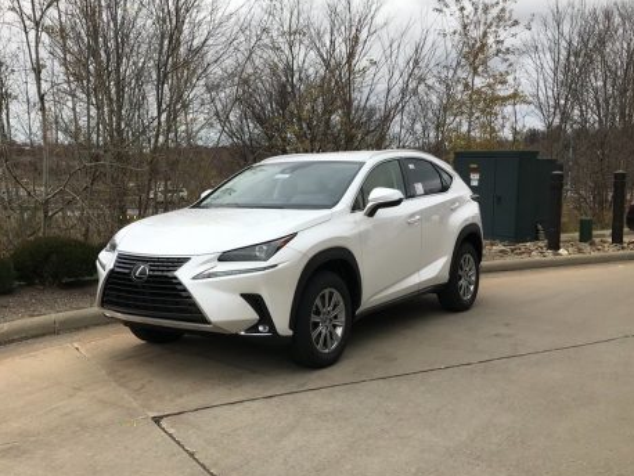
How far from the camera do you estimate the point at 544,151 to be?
22.0 meters

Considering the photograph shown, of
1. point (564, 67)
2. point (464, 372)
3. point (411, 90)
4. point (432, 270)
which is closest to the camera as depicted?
point (464, 372)

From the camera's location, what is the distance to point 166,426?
419 cm

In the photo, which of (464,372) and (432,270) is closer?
(464,372)

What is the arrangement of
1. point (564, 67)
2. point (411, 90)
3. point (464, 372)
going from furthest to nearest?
point (564, 67), point (411, 90), point (464, 372)

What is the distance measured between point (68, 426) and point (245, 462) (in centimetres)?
128

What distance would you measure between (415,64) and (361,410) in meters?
10.2

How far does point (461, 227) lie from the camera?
7.41 meters

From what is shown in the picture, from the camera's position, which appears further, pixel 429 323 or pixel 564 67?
pixel 564 67

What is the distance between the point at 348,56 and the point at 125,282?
8.56m

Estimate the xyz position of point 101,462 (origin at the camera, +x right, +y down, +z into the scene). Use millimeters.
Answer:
(-1200, 1254, 3702)

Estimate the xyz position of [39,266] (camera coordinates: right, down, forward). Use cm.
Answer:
(-308, 31, 743)

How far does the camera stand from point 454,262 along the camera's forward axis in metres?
7.34

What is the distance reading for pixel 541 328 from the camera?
6.99 m

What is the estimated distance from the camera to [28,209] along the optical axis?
904cm

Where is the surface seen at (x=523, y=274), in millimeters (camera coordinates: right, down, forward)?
(3250, 583, 10876)

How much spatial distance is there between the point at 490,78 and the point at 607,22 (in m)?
7.52

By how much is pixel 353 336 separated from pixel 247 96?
8.25 meters

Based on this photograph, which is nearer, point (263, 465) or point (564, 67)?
point (263, 465)

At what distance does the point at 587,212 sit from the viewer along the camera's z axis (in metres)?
21.8

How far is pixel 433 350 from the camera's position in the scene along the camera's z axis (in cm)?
603

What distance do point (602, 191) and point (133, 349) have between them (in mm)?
19141

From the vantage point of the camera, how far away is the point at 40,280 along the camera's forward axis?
7.54 metres
